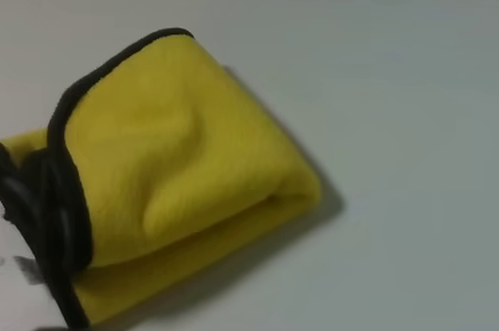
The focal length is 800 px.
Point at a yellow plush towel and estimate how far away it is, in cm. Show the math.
Pixel: (162, 187)
Endpoints: (30, 249), (259, 102)
Size in the image = √((259 − 30)² + (249 − 102)²) = 272 px
Physical size ≈ 14.4 cm
Distance = focal length × physical size / size in the image = 800 × 14.4 / 272 = 42.4 cm
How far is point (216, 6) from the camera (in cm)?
57.6
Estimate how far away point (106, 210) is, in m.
0.380
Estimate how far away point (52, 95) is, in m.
0.530
